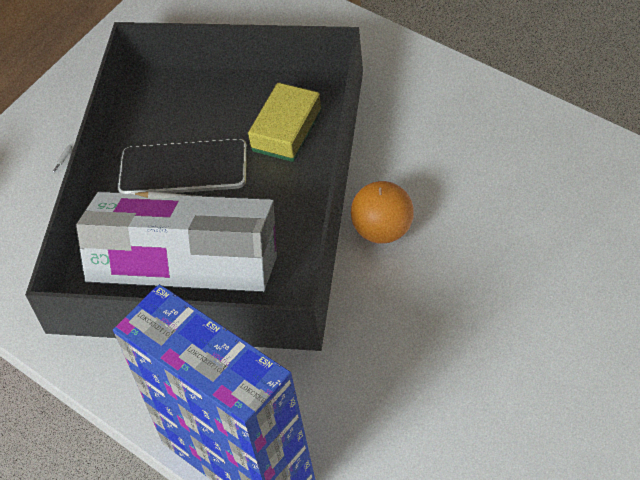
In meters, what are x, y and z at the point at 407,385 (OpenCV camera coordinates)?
(0.088, 0.146, 1.209)

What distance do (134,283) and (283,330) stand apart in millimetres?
176

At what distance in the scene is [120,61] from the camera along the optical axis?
4.845 ft

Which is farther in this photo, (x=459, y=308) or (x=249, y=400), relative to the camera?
(x=459, y=308)

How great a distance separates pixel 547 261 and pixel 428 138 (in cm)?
21.8

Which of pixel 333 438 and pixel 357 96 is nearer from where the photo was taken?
pixel 333 438

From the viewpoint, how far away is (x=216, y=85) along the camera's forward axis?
58.30 inches

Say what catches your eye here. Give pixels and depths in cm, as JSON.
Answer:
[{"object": "box", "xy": [178, 241], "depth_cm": 124.1}]

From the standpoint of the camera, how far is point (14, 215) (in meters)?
1.391

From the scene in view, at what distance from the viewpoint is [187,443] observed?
3.698ft

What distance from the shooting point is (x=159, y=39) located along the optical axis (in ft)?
4.819

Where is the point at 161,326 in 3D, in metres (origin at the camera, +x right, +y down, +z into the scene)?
(-0.135, 0.073, 1.021)

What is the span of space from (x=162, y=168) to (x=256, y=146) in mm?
112

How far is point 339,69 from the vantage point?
147.0cm

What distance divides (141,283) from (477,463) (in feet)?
1.311

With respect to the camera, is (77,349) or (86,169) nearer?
(77,349)

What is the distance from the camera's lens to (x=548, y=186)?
1.342m

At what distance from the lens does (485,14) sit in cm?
245.5
